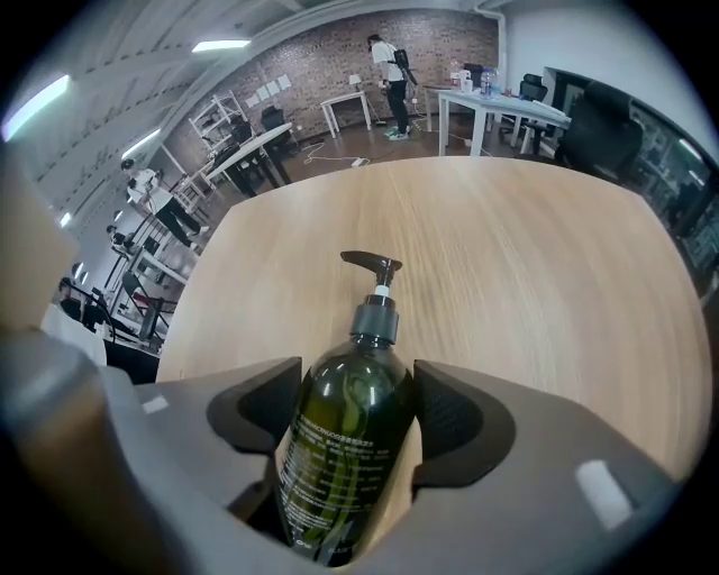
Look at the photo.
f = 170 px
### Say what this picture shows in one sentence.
A gripper holds a dark green pump bottle over a light wooden table, with people, desks and chairs in the room behind.

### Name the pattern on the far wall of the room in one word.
Brick

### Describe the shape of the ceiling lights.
The ceiling lights are long and narrow, like bars.

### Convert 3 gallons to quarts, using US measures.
Three US gallons equal 12 quarts.

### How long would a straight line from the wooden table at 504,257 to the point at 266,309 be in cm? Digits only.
22.0

